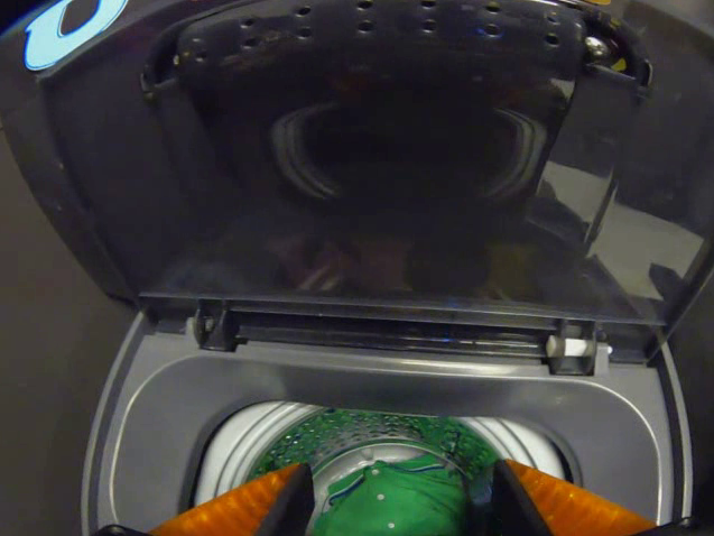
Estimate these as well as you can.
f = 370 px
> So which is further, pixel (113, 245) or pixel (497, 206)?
pixel (113, 245)
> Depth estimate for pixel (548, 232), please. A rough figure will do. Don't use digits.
six inches
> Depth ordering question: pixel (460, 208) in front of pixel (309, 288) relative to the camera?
yes
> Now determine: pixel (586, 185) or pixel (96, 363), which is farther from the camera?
pixel (96, 363)
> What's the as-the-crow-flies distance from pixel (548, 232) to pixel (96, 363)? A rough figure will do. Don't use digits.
thirteen inches
